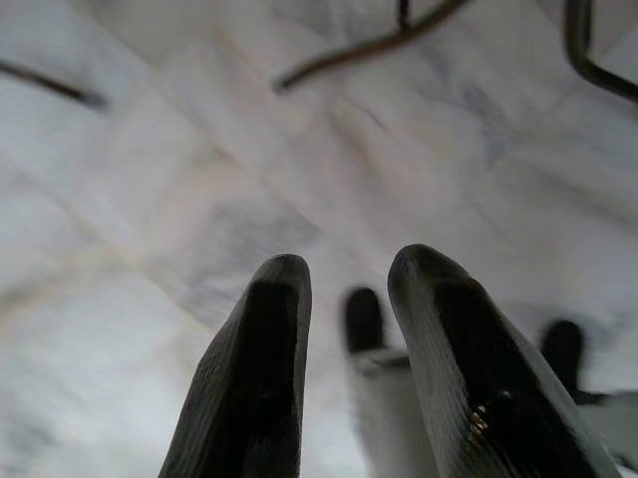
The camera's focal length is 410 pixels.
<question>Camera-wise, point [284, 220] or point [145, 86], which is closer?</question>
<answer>point [284, 220]</answer>
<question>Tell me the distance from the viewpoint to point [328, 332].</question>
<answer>65 centimetres</answer>
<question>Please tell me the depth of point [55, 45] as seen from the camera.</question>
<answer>81 centimetres</answer>
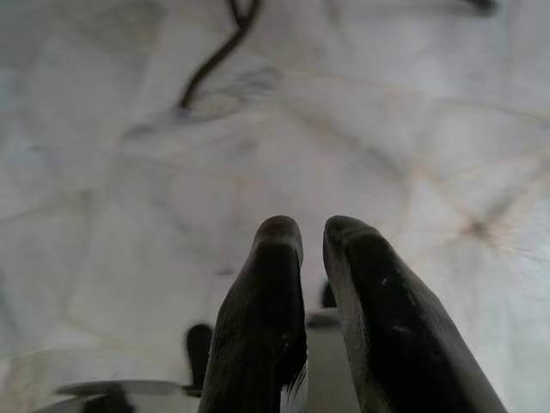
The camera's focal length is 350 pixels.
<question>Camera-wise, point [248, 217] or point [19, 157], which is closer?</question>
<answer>point [248, 217]</answer>
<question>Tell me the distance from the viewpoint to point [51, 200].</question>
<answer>85 centimetres</answer>
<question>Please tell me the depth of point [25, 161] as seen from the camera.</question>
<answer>88 centimetres</answer>
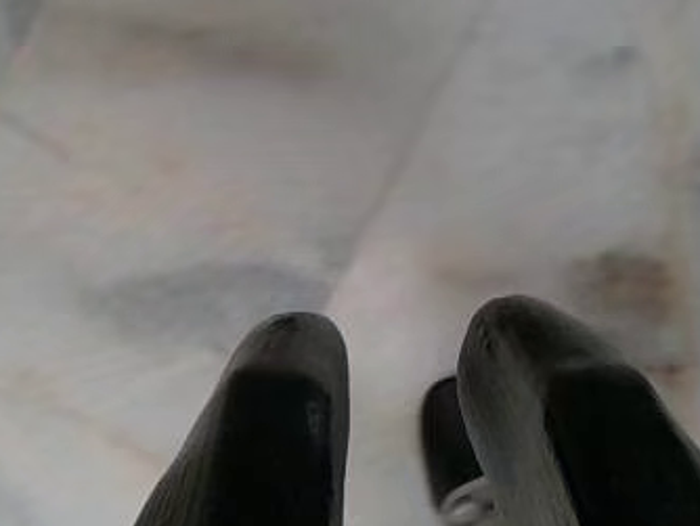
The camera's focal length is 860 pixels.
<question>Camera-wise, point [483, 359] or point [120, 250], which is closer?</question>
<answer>point [483, 359]</answer>
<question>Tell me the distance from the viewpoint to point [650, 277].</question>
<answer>69 centimetres</answer>
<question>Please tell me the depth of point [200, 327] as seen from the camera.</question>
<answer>68 centimetres</answer>
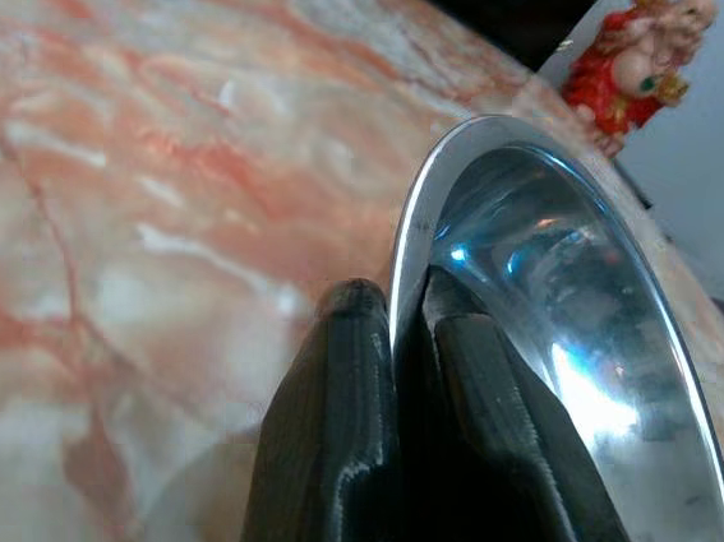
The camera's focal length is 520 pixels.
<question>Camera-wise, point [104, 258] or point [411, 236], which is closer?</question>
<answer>point [411, 236]</answer>
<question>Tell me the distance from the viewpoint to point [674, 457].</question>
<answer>18 centimetres</answer>
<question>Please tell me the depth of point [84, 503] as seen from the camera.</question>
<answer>12 centimetres</answer>
